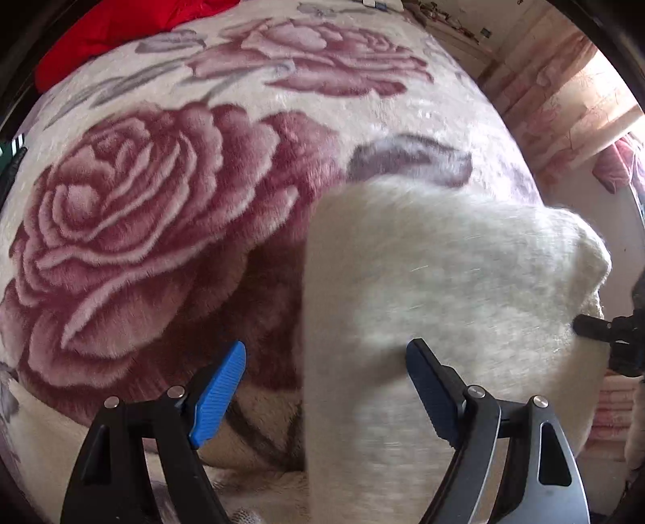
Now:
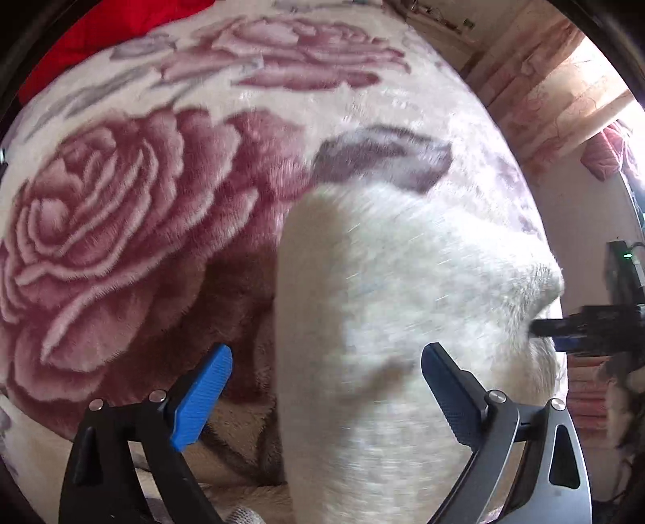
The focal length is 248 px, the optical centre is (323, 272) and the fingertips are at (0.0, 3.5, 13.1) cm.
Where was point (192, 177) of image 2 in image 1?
[233, 172]
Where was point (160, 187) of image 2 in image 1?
[199, 179]
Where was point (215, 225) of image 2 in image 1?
[257, 219]
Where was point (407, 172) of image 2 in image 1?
[432, 179]
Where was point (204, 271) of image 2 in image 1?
[245, 261]
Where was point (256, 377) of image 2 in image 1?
[293, 363]
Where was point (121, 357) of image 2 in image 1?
[154, 343]
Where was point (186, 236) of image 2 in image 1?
[228, 228]
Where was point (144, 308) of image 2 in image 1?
[182, 296]
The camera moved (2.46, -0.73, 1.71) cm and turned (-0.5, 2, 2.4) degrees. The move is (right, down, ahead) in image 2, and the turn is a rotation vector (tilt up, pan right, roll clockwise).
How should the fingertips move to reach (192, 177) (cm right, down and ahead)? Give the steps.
In image 1: (233, 172)
Lens distortion: too large to triangulate
Depth ≈ 21.3 cm
Right of the camera ≈ -13.3 cm
Down from the camera ≈ -9.7 cm
Offset = (right, down, depth) - fingertips = (-13.3, -9.7, 21.3) - (0.0, 3.5, 13.1) = (-13.3, -13.2, 8.2) cm
Between the fingers? no
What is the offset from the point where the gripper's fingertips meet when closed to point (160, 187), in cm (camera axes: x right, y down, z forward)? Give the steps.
In image 1: (199, 179)
Lens distortion: too large to triangulate
Depth ≈ 20.2 cm
Right of the camera ≈ -16.8 cm
Down from the camera ≈ -8.7 cm
Offset = (right, down, depth) - fingertips = (-16.8, -8.7, 20.2) - (0.0, 3.5, 13.1) = (-16.8, -12.2, 7.1) cm
Between the fingers? no
